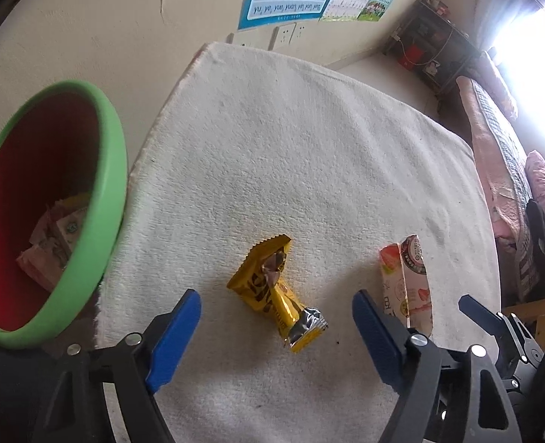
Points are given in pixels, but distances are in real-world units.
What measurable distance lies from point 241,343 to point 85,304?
4.57 inches

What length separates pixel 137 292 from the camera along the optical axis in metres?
0.13

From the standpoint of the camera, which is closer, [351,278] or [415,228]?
[351,278]

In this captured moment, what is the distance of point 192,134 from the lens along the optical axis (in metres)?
0.19

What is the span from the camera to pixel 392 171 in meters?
0.24

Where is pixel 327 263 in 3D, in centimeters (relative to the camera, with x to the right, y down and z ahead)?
(4.4, 3.3, 17.9)

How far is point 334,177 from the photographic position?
21.1 cm

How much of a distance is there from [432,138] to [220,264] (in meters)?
0.38

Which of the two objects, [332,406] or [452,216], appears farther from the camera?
[452,216]

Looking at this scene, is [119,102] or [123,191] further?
[119,102]

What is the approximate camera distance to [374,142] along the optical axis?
0.820ft

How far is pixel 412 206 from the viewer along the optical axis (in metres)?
0.23

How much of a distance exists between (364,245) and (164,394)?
0.20 metres

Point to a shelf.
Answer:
[431,44]

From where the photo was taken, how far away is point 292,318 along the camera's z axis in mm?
113

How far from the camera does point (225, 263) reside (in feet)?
0.52

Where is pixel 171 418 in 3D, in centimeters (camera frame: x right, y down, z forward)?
(-7.3, 13.6, 10.5)

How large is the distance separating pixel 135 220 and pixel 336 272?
160 mm

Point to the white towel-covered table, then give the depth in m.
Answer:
(277, 149), 0.205 m

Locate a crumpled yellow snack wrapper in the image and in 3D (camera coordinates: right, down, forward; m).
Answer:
(257, 281), at (-0.010, 0.039, 0.148)
